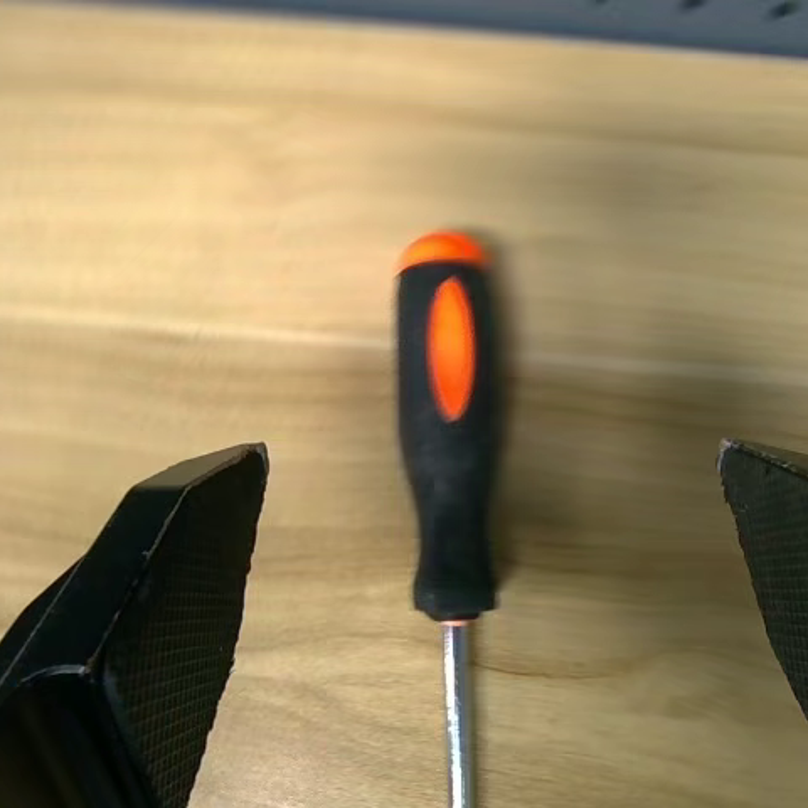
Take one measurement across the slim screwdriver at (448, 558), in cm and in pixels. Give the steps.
True size: about 12.7 cm
Endpoints: (448, 233), (448, 766)
Size in the image = 766 - 233 = 533 px
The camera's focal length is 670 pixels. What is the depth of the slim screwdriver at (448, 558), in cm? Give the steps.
Distance from the camera = focal length * true size / size in the image = 670 * 12.7 / 533 = 16.0 cm
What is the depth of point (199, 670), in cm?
7.5
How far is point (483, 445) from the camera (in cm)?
15.9
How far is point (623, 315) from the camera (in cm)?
18.2
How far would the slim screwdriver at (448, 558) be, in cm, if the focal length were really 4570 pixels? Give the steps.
Distance from the camera = focal length * true size / size in the image = 4570 * 12.7 / 533 = 108.9 cm
